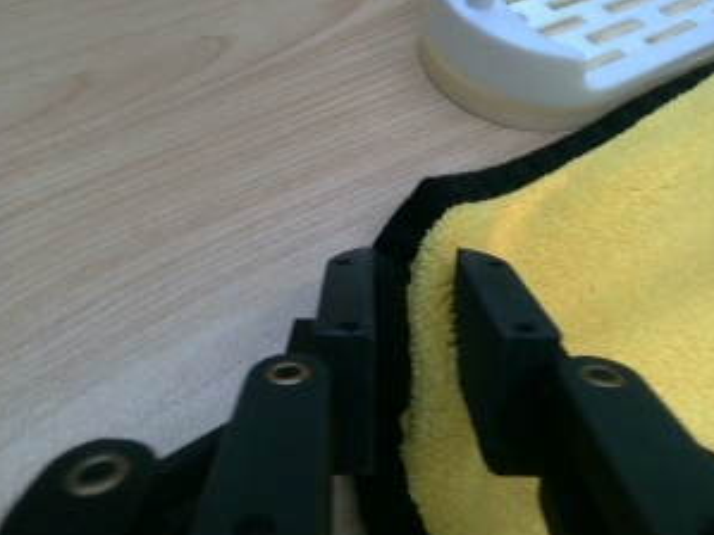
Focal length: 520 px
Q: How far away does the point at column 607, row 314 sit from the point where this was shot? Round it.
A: 10 centimeters.
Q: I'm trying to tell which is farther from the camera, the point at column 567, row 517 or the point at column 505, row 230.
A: The point at column 505, row 230.
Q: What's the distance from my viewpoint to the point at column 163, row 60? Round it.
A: 16 centimeters.
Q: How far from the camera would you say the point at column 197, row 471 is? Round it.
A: 6 centimeters.
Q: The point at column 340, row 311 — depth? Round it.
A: 8 centimeters.
